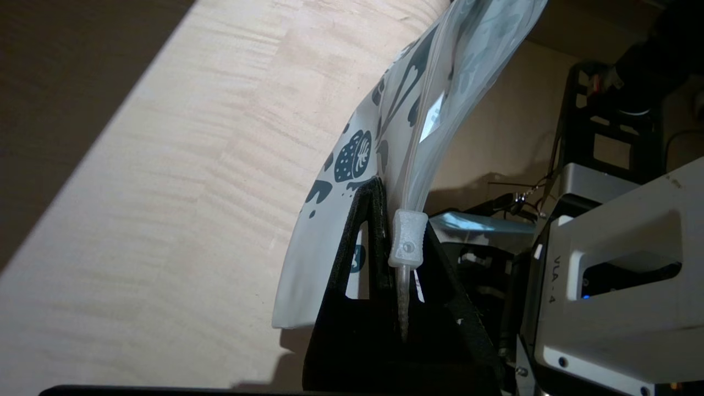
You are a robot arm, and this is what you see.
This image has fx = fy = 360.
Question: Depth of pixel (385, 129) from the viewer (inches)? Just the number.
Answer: 5.2

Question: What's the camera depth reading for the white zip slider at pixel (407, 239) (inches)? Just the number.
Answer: 3.7

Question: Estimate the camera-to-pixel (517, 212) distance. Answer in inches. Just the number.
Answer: 25.0

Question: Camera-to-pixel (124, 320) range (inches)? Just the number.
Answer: 8.0

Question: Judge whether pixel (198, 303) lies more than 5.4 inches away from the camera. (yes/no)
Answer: yes

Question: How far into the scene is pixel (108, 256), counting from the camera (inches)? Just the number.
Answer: 8.4

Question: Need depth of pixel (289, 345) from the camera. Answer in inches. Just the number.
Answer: 8.4

